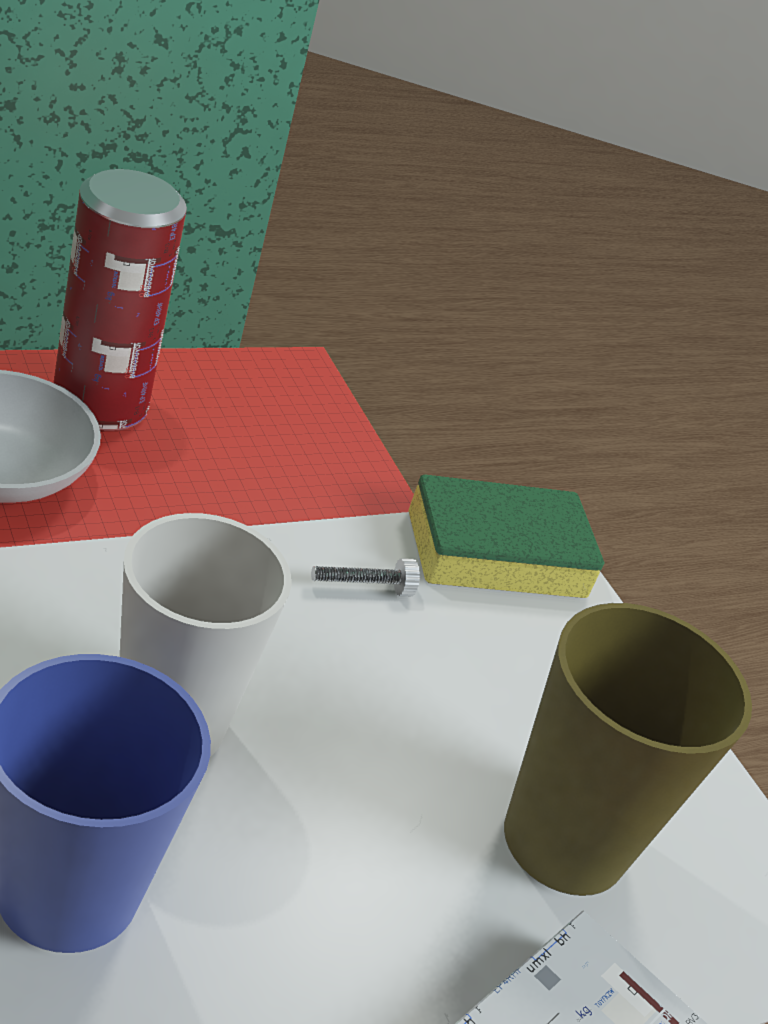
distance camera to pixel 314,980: 53.4 cm
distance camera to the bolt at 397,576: 71.1 cm
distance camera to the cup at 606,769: 53.9 cm
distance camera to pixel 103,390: 73.9 cm
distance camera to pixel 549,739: 55.9 cm
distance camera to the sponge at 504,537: 73.4 cm
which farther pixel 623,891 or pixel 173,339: pixel 173,339
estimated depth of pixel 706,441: 228.6 cm
